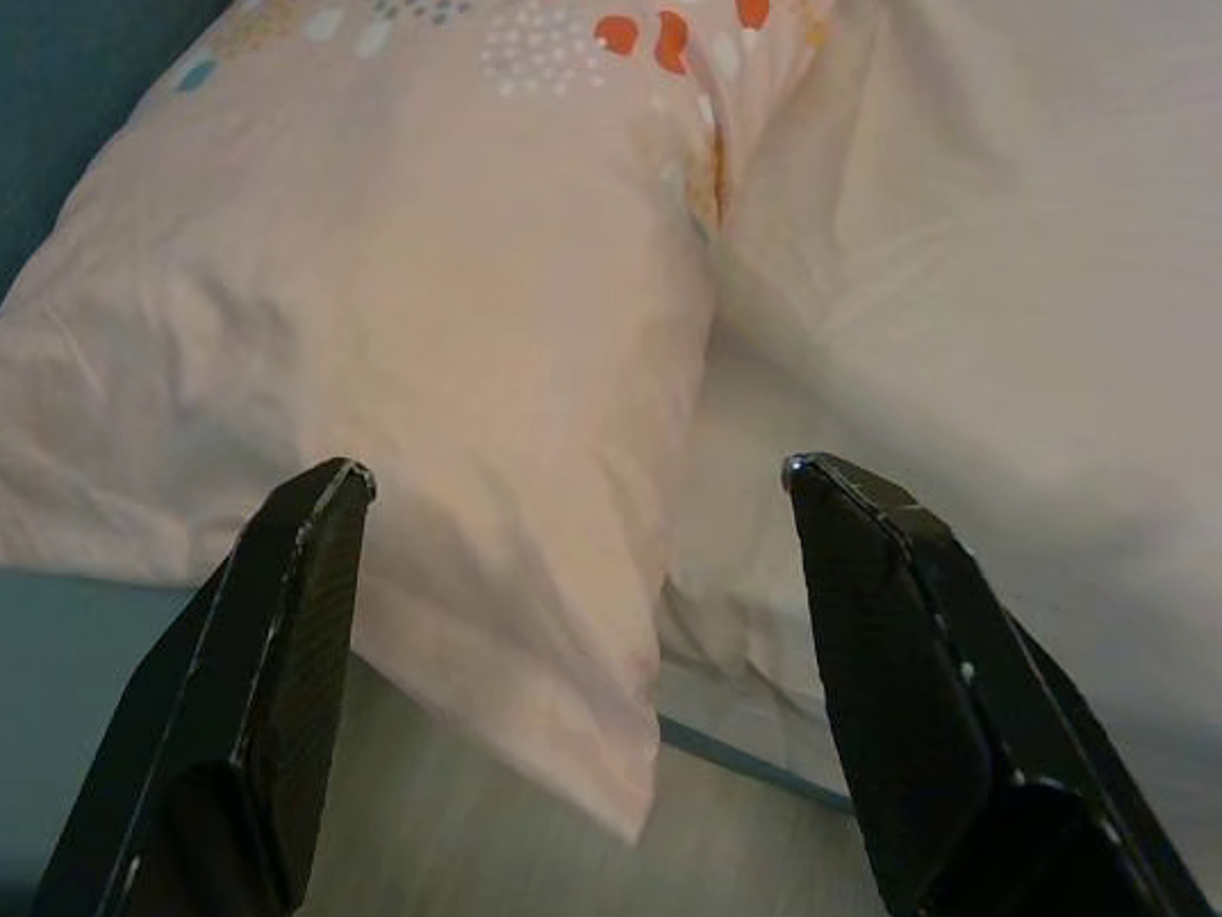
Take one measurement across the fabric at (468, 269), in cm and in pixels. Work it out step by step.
True size ≈ 33.4 cm
Opposite edges: (92, 171), (706, 331)
Apparent size = √((706 − 92)² + (331 − 171)²) = 635 px
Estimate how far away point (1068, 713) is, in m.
0.073
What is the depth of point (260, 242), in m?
0.430
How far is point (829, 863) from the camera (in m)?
0.787
